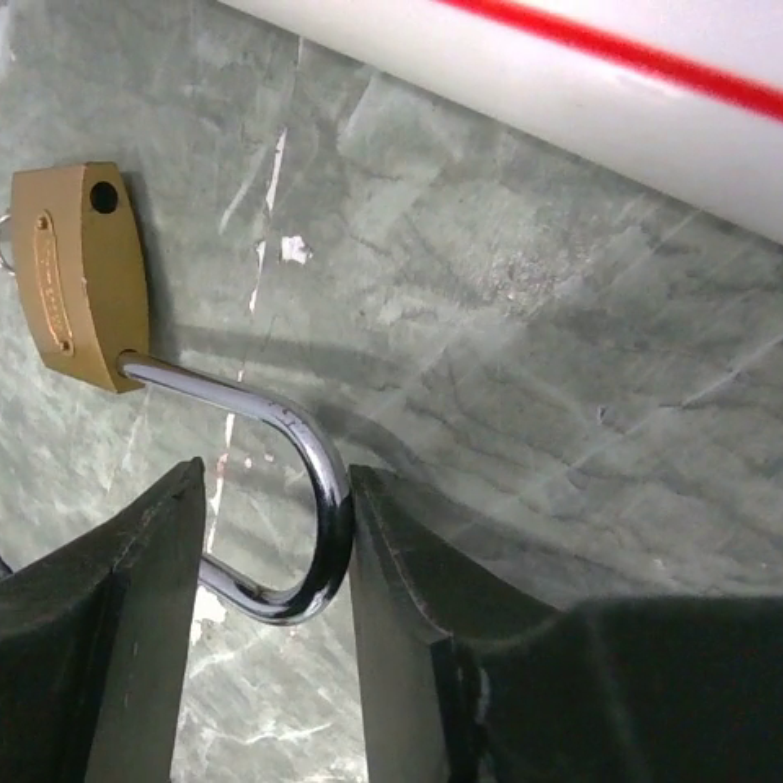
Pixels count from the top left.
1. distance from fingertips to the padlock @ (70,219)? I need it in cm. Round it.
8 cm.
